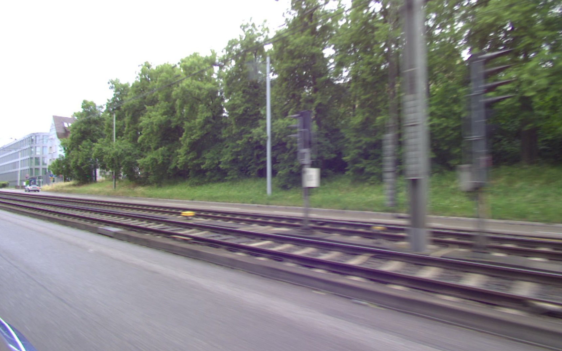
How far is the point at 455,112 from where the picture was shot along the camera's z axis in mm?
19248

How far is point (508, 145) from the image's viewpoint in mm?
26458

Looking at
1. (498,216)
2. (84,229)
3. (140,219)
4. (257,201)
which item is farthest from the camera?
(257,201)

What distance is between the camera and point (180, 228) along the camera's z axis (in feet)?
35.6

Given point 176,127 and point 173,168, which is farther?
point 176,127

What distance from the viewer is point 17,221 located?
13.2 meters

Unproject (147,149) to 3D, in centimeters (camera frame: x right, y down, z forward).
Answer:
(-1711, -327, 4290)

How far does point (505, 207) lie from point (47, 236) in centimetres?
1762

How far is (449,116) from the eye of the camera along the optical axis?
756 inches

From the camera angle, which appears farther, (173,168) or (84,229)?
(173,168)

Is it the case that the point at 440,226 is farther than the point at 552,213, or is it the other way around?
the point at 552,213

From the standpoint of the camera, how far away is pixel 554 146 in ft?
85.4

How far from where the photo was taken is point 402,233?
9530mm

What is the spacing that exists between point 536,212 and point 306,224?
10.8m

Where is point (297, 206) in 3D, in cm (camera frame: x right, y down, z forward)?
(110, 204, 2219)

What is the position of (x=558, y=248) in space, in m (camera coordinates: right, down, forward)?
(6.11, 1.58, 7.33)

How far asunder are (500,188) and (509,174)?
198 cm

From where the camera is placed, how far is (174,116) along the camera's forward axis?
4326cm

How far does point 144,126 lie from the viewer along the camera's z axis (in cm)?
3826

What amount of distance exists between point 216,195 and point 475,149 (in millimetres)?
24360

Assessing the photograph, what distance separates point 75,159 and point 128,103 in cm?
2132

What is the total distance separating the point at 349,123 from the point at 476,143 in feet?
58.8

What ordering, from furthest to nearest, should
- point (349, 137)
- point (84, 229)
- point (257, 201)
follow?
point (257, 201) → point (349, 137) → point (84, 229)
